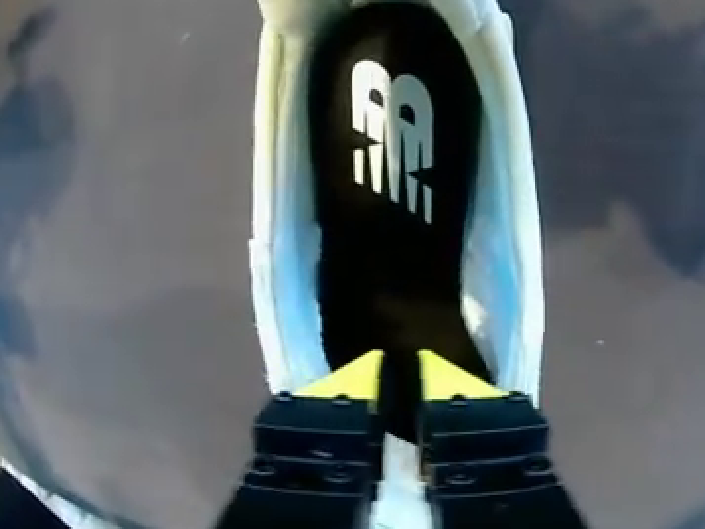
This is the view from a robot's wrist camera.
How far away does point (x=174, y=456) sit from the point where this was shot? 12.4 in.
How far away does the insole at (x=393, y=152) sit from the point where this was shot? 5.1 in.
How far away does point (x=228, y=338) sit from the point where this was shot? 9.6 in.
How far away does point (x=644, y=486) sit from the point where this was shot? 9.8 in.
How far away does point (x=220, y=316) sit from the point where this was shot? 9.4 in.
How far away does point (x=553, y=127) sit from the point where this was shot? 6.5 in.
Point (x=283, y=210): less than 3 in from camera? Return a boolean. False
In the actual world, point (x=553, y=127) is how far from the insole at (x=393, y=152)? 3.4 in.
